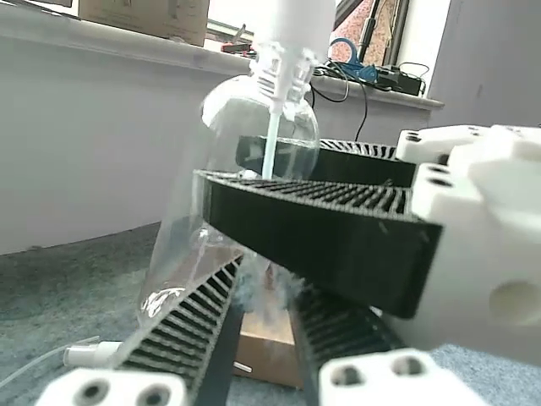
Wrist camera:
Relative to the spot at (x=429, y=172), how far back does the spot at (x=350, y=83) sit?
680 millimeters
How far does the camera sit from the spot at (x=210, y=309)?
105 millimeters
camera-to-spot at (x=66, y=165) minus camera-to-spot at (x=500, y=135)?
367 millimeters
